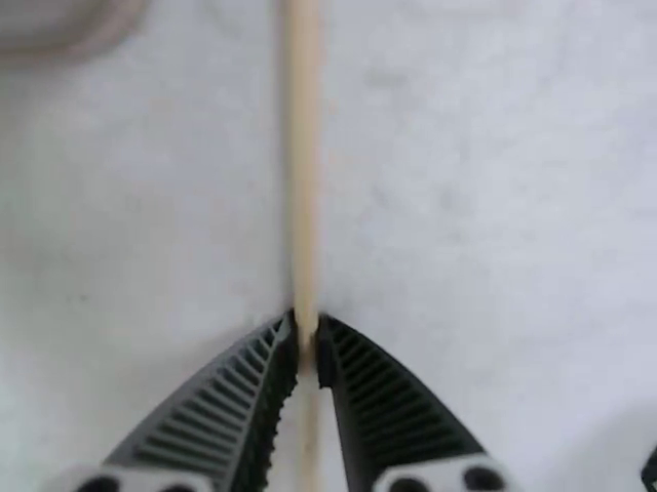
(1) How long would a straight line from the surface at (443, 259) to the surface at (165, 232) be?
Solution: 8.5 centimetres.
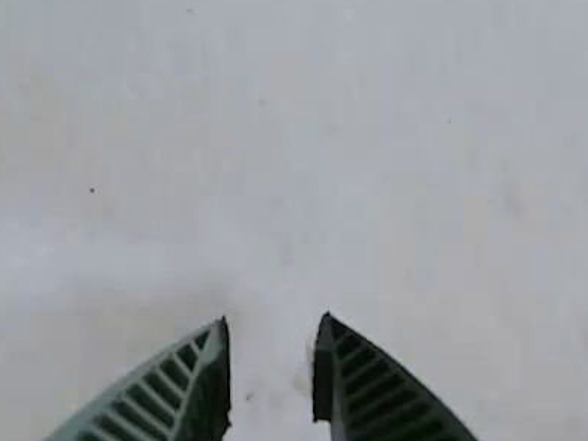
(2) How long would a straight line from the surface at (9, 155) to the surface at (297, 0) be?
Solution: 8.0 centimetres.
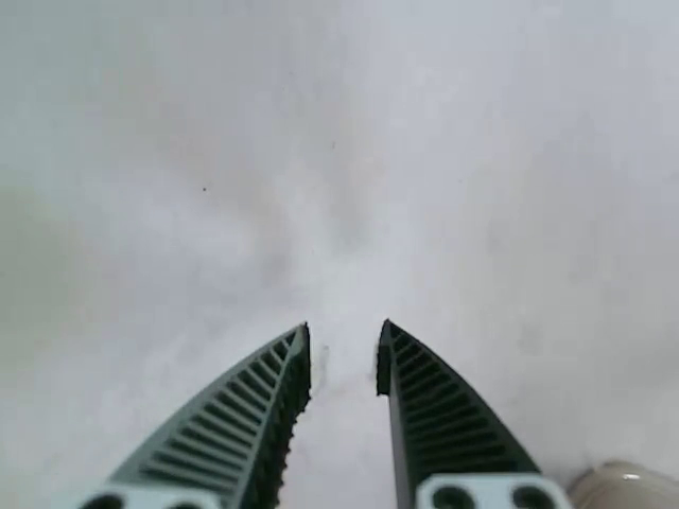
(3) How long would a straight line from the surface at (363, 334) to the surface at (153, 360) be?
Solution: 7.8 centimetres.
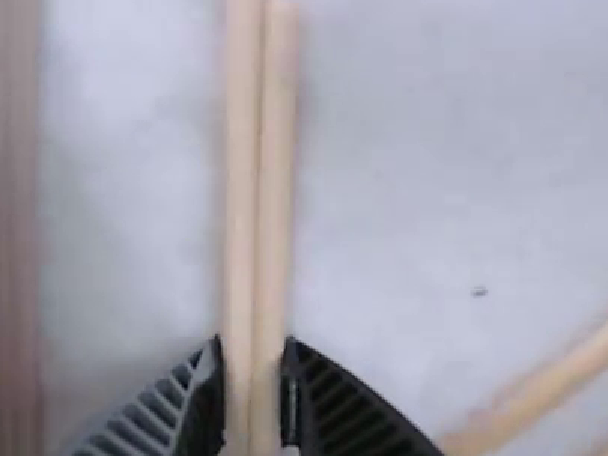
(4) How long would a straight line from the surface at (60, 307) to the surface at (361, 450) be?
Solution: 7.7 centimetres.
